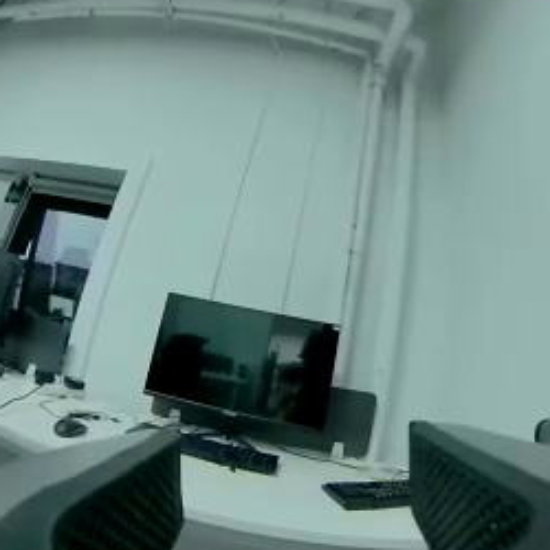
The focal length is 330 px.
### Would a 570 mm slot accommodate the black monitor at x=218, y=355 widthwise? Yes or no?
yes

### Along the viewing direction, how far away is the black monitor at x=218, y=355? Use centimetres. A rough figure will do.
about 108 cm

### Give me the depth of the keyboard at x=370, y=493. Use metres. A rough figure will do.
about 0.73 m

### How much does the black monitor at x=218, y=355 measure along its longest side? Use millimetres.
about 607 mm

